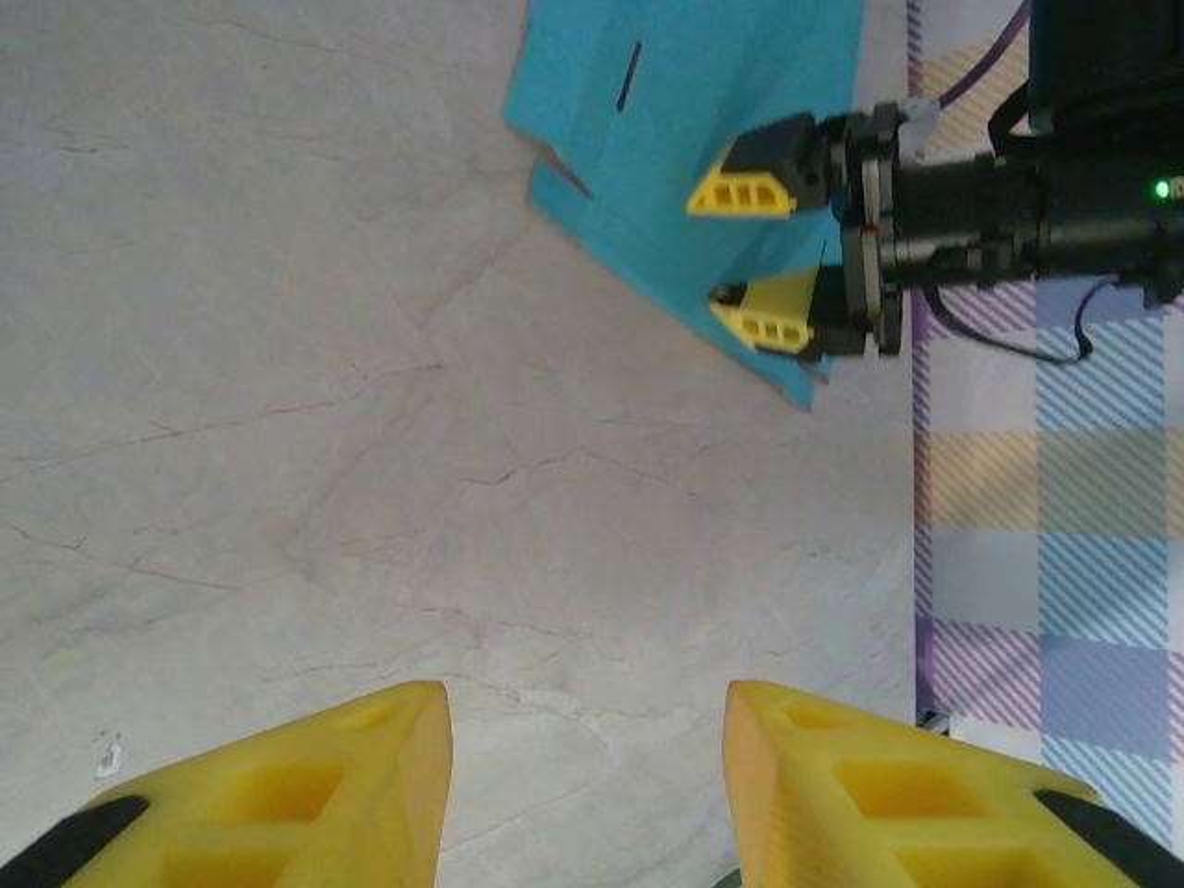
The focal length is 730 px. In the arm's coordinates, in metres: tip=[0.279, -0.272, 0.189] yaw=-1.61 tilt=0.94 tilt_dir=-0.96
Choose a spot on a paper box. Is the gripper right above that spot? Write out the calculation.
Paper box: at (703, 93)
Spot straight below the gripper: (151, 596)
Error right in the picture ≈ 0.255 m
Error up in the picture ≈ 0.243 m
Picture right, in the arm's axes = (cos(yaw), sin(yaw)) = (cos(-1.61), sin(-1.61)) = (-0.039, -0.999)
Picture up, in the arm's axes = (-sin(yaw), cos(yaw)) = (0.999, -0.039)
Move = error right × picture right + error up × picture up = 0.255 × (-0.039, -0.999) + 0.243 × (0.999, -0.039) = (0.233, -0.264) m
Target = tip + move = (0.279, -0.272) + (0.233, -0.264) = (0.512, -0.536) m
Length of the move = √(0.233² + (-0.264)²) = 0.352 m
Lined up (within 0.02 m)? 0.352 ≥ 0.02, so no
